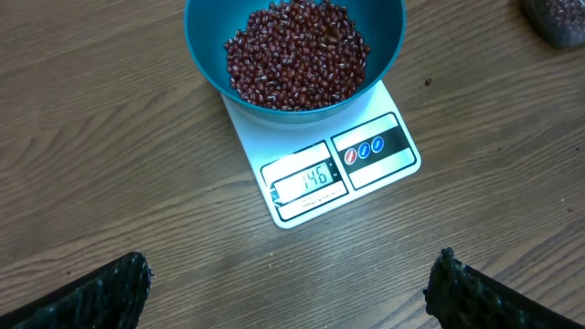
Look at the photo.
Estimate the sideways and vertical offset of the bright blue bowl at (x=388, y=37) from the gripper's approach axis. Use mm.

Right 78 millimeters and up 60 millimeters.

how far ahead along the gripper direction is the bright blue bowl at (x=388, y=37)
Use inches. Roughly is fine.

About 8 inches.

